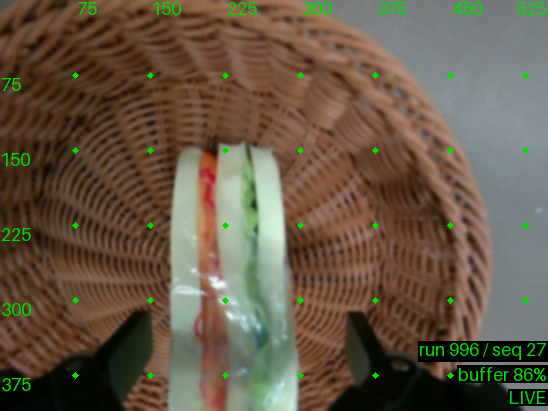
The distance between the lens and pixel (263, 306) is 13 centimeters.
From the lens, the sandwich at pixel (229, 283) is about 13 centimeters away.
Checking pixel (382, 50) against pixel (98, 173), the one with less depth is pixel (382, 50).
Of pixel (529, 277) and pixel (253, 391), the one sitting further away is pixel (529, 277).
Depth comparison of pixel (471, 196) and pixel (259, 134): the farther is pixel (259, 134).
